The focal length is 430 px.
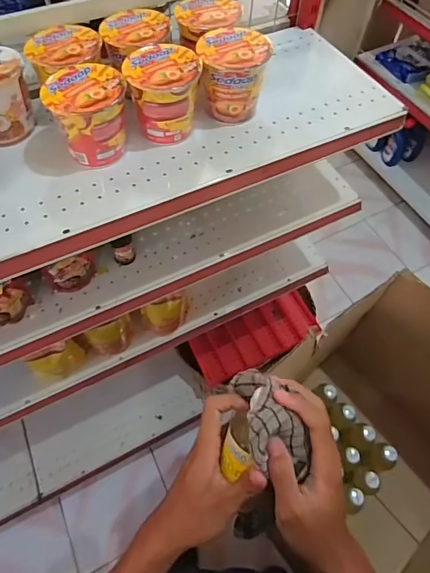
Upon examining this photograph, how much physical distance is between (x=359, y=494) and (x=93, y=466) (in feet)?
2.361

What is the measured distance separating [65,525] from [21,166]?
1.158m

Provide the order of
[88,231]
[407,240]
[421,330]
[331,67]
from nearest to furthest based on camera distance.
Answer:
1. [88,231]
2. [331,67]
3. [421,330]
4. [407,240]

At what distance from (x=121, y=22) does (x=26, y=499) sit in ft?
3.995

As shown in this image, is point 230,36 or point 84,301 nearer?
point 230,36

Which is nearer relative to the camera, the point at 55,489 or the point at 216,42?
the point at 216,42

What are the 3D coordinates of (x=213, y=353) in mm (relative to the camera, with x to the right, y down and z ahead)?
(-8, 185, 1353)

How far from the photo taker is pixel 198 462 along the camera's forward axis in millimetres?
446

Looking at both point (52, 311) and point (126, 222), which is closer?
point (126, 222)

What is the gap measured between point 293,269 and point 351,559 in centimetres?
76.2

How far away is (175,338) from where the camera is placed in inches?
41.49

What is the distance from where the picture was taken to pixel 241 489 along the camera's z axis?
42.9 centimetres

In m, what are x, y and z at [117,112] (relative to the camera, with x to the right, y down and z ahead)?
(-0.130, -0.232, 0.529)

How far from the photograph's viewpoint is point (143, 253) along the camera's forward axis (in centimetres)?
80.6

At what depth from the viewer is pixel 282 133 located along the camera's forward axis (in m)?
0.638

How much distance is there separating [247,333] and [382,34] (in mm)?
1737

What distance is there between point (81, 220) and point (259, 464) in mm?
354

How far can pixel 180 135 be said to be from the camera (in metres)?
0.611

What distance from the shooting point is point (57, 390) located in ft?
3.188

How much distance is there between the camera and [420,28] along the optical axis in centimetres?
154.0

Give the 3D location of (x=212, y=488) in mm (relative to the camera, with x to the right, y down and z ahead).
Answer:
(-4, 177, 432)

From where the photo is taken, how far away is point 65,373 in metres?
0.957

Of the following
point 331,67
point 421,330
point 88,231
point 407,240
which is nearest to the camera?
point 88,231
